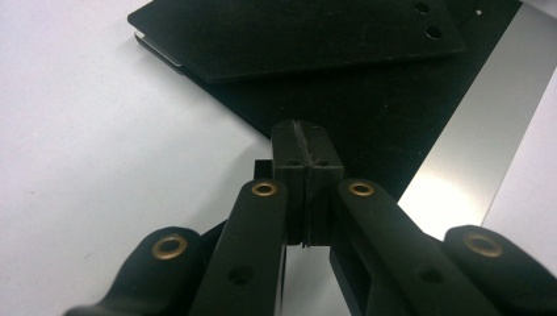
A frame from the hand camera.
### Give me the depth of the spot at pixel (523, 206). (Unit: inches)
approximately 4.5 inches

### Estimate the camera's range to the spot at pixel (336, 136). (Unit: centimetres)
approximately 10.8 centimetres

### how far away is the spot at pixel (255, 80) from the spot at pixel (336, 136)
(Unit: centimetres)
approximately 4.0 centimetres

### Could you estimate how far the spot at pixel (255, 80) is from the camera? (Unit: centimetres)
approximately 11.6 centimetres

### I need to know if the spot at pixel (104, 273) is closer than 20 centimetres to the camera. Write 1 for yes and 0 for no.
1

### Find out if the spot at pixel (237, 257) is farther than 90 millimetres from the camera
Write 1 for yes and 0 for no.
0

